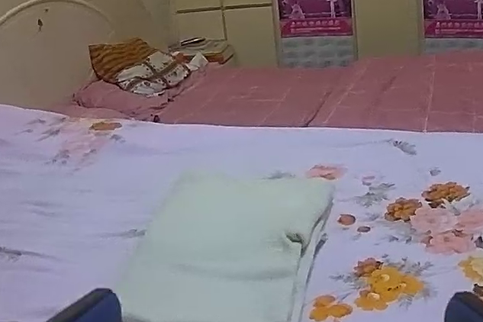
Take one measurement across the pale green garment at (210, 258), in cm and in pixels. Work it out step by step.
True size ≈ 19.0 cm
Edge pixels: (132, 253), (312, 265)
Size in pixels = √((312 − 132)² + (265 − 253)²) = 180 px
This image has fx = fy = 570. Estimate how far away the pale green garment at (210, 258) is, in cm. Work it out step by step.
Depth = focal length × true size / size in pixels = 570 × 19.0 / 180 = 60.2 cm
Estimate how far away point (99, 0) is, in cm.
224.8
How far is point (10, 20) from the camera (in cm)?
172.5
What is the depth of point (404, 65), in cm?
220.2
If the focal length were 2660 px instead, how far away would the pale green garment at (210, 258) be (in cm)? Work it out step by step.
Depth = focal length × true size / size in pixels = 2660 × 19.0 / 180 = 280.8 cm
